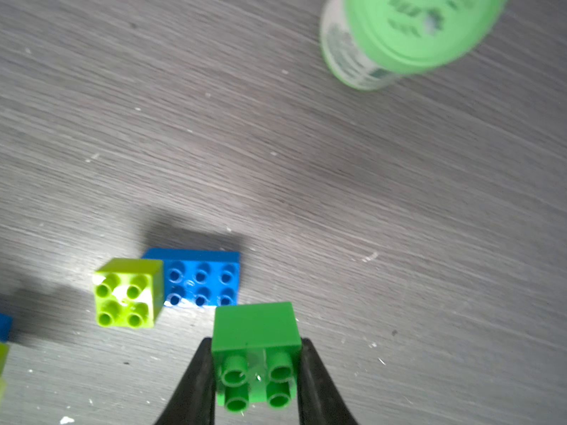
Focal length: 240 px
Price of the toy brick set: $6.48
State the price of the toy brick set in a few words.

It costs $6.48

Who is nearer to the camera, pixel (x=283, y=411) or pixel (x=148, y=218)?

Pixel (x=148, y=218) is closer to the camera.

Estimate how far from the lens the dark green brick @ (x=255, y=327) is.

Its depth is about 0.087 meters.

ok so pixel (x=151, y=16) and pixel (x=62, y=290), which one is further away from the camera in this shot

Pixel (x=62, y=290) is farther.

is pixel (x=15, y=160) further away than 0.078 meters from cam

Yes.

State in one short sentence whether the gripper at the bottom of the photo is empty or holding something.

The gripper is holding a toy brick.

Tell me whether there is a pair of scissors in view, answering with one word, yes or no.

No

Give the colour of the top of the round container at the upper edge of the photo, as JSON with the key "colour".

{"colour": "green"}

